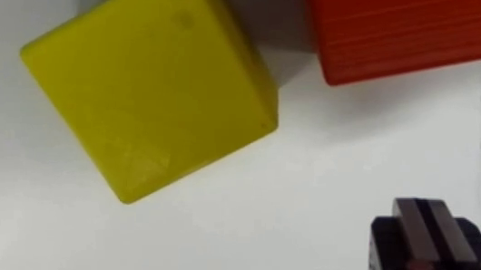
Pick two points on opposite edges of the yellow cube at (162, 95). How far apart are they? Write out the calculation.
Actual size: about 4.8 cm
Opposite edges: (109, 0), (202, 166)
Size in pixels = sqrt((202 - 109)^2 + (166 - 0)^2) = 190 px
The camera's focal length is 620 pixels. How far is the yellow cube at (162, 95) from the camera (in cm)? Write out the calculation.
Distance = focal length * actual size / size in pixels = 620 * 4.8 / 190 = 15.7 cm
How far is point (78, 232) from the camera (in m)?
0.228
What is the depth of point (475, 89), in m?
0.214
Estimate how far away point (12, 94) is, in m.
0.210
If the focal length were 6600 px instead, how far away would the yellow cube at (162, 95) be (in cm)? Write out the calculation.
Distance = focal length * actual size / size in pixels = 6600 * 4.8 / 190 = 166.7 cm
